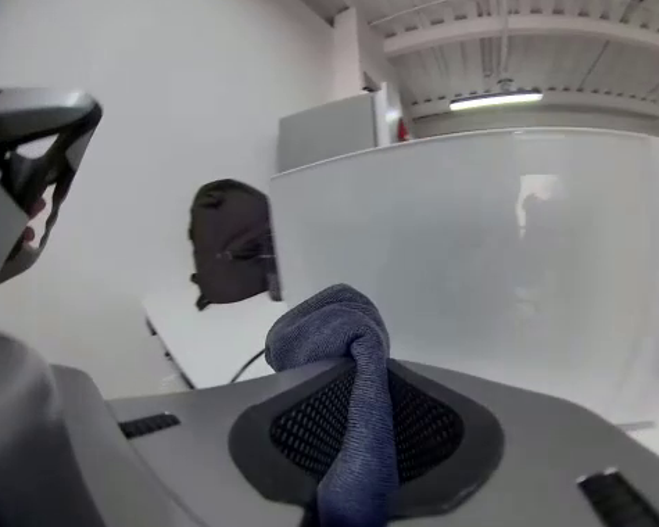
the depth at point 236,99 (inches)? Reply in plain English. The distance between the lens and point 236,99 is 32.1 inches.
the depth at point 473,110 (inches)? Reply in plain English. The distance between the lens and point 473,110 is 94.5 inches.
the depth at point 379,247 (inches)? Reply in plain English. The distance between the lens and point 379,247 is 6.9 inches.
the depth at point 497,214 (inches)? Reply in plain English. The distance between the lens and point 497,214 is 4.4 inches.
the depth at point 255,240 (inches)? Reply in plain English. The distance between the lens and point 255,240 is 25.2 inches.
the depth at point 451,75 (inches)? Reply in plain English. The distance between the lens and point 451,75 is 72.6 inches.
